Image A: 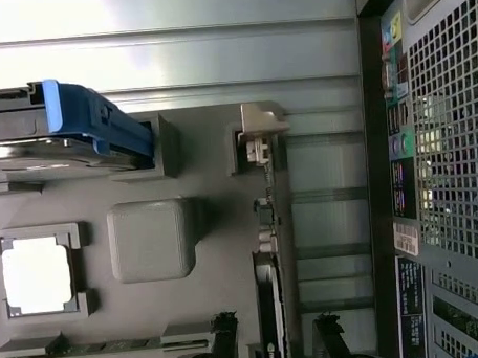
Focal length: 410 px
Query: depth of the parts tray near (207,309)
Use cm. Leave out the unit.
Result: 28.6
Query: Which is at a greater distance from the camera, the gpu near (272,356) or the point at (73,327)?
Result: point at (73,327)
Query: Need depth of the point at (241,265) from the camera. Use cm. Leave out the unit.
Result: 28.7
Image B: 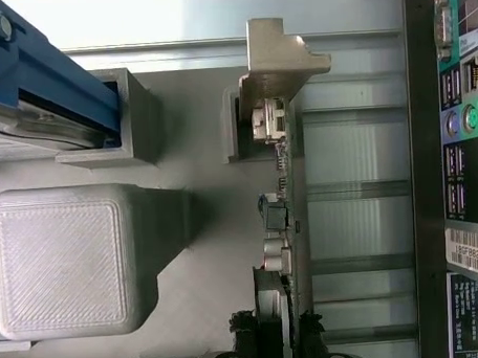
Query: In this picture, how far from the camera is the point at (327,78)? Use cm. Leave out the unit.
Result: 22.2
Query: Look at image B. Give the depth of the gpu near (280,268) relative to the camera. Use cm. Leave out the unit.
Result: 14.4
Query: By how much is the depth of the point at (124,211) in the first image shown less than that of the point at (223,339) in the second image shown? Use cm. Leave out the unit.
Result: 6.7
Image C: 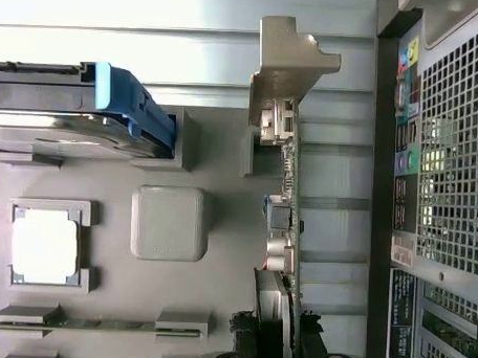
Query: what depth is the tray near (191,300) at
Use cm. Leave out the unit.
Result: 29.7
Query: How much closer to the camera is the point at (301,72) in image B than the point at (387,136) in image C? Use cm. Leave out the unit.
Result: 18.8
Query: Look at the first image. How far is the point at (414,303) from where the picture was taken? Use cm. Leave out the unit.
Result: 27.1
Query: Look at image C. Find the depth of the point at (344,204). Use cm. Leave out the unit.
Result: 30.4
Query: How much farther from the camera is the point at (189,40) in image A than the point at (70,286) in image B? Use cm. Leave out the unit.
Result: 22.2
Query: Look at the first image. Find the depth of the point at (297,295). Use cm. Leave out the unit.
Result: 28.9
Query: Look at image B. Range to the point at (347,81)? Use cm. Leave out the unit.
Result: 22.1
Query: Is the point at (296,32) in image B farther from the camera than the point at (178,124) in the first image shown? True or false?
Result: False
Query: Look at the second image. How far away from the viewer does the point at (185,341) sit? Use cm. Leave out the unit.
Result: 21.5
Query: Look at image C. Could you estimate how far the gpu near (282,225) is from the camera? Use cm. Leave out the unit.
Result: 15.0
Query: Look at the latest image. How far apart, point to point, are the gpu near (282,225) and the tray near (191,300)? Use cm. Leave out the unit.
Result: 17.1
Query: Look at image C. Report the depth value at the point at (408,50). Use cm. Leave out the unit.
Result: 27.4
